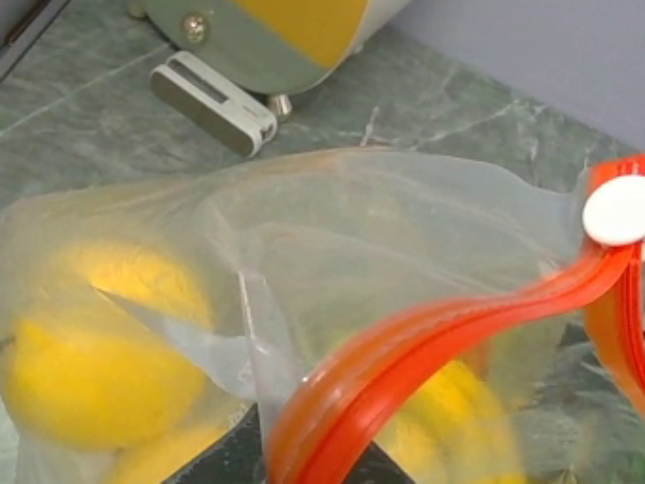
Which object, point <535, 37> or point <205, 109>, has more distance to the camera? point <535, 37>
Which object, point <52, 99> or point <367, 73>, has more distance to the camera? point <367, 73>
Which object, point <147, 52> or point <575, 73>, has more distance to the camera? point <575, 73>
